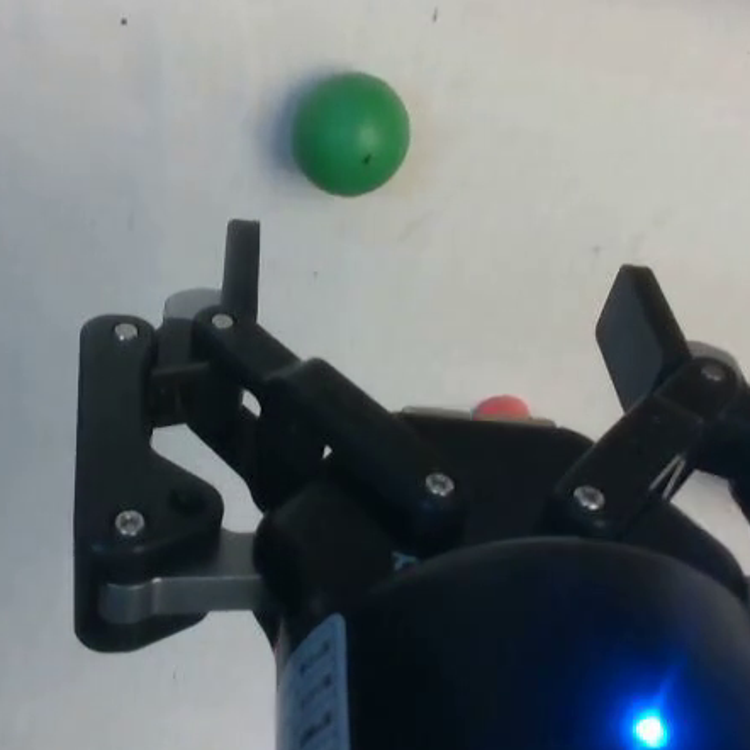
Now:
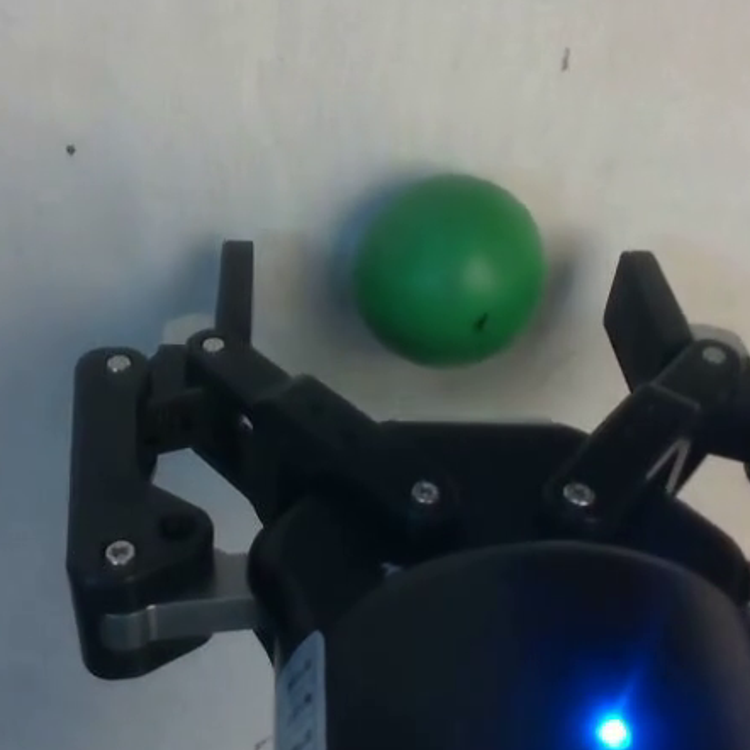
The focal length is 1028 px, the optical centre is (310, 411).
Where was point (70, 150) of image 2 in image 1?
[123, 22]
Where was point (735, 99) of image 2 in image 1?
[536, 51]
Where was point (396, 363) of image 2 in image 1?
[313, 203]
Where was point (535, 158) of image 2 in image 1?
[413, 71]
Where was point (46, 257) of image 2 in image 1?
[95, 91]
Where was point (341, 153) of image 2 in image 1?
[293, 49]
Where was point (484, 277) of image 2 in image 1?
[371, 126]
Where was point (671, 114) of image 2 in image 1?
[497, 55]
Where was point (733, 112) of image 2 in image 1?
[534, 59]
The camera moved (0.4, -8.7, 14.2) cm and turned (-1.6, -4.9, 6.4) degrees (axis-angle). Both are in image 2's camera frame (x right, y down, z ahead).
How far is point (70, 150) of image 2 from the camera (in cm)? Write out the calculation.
In image 1: (123, 22)
Lens distortion: small
With the camera's turn undone = (123, 22) rotated by (1.6, 4.9, -6.4) degrees = (168, 13)
Parallax in y = 13 - 150 = -137 px
Pixels from centre = 13 - 411 = -398 px
Depth = (focal length * move down - pixels from centre * move ahead) / parallax = (1028 * (-8.7) - (-398) * 14.2) / (-137) = (-8943.6 - (-5651.6)) / (-137) = -3292 / (-137) = 24.0 cm
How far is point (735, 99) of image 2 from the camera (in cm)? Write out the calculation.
In image 1: (536, 51)
Lens distortion: small
With the camera's turn undone = (536, 51) rotated by (1.6, 4.9, -6.4) degrees = (588, -18)
Parallax in x = 588 - 735 = -147 px
Pixels from centre = 588 - 310 = 278 px
Depth = (focal length * move right - pixels from centre * move ahead) / parallax = (1028 * 0.4 - 278 * 14.2) / (-147) = (411.2 - 3947.6) / (-147) = -3536.4 / (-147) = 24.1 cm
